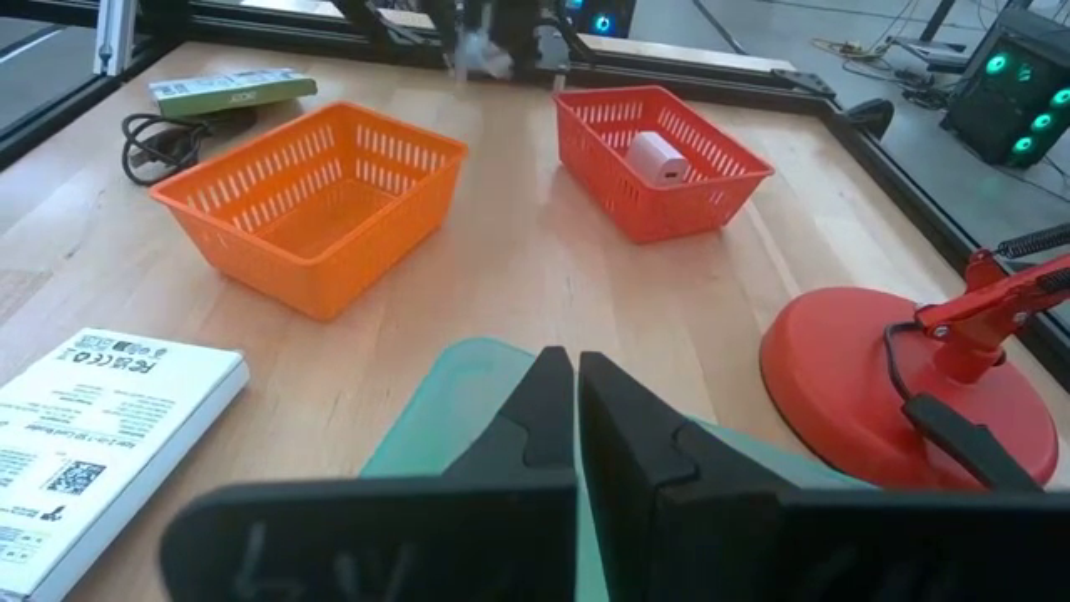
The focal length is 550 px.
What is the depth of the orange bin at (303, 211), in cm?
36.3
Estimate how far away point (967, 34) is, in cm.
354.0
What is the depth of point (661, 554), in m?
0.063
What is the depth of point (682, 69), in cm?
65.4
